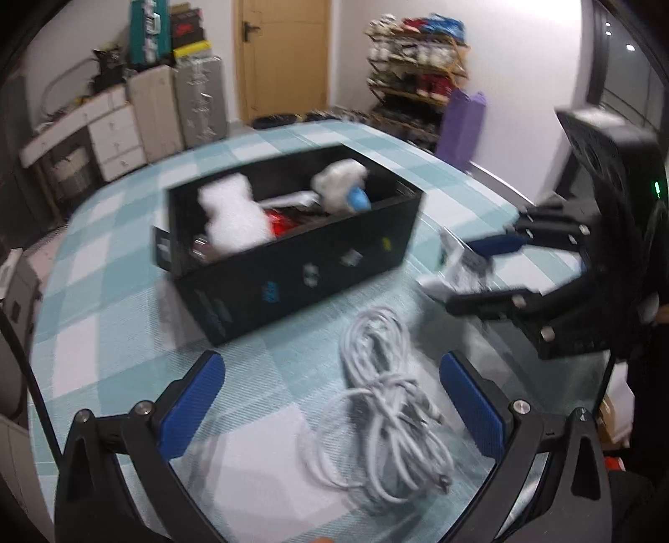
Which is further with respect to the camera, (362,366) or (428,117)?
(428,117)

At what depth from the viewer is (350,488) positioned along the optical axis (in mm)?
115

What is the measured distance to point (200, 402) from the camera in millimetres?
80

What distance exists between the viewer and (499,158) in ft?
4.005

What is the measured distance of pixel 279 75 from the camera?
5.834ft

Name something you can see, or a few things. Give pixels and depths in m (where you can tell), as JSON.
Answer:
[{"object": "pouch", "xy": [458, 272], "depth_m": 0.172}, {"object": "coiled white cable", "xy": [385, 409]}]

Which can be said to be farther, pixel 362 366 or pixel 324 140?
pixel 324 140

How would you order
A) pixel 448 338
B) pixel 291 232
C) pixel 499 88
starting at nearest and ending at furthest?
pixel 291 232, pixel 448 338, pixel 499 88

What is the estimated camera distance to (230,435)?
13.3cm

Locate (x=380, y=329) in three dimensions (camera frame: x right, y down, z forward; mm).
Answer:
(36, 38, 184)

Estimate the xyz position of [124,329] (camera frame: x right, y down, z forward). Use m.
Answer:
(-0.190, 0.047, 0.175)

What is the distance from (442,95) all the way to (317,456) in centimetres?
166.4

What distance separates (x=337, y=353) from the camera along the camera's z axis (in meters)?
0.180

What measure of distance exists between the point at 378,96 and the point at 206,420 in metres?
2.165

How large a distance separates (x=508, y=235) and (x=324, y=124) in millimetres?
591

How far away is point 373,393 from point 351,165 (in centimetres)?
16.8

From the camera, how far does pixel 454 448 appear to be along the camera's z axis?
0.437 ft

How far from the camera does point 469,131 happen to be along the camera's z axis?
1161mm
